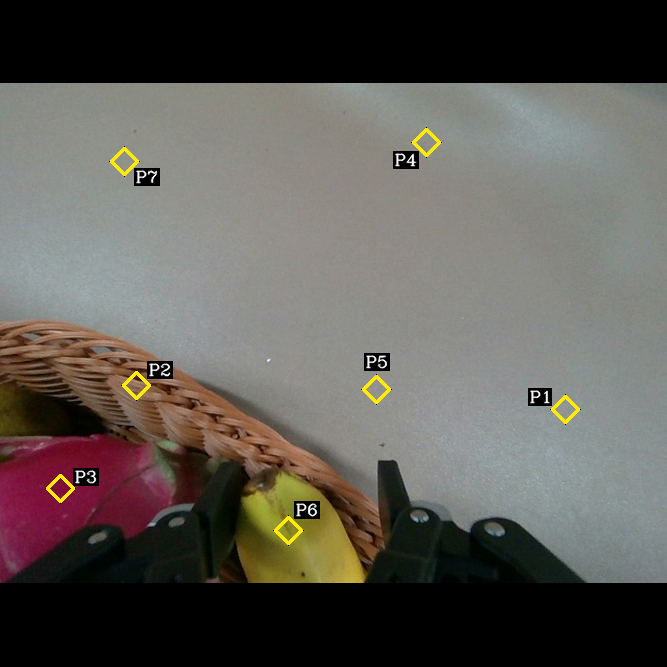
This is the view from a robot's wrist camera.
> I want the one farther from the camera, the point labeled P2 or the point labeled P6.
point labeled P2
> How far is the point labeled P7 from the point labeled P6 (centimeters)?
27.0
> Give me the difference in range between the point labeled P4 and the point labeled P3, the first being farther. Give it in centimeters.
14.8
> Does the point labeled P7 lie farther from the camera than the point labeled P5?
yes
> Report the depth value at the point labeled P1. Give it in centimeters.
24.0
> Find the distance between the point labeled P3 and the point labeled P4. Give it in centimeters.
28.8
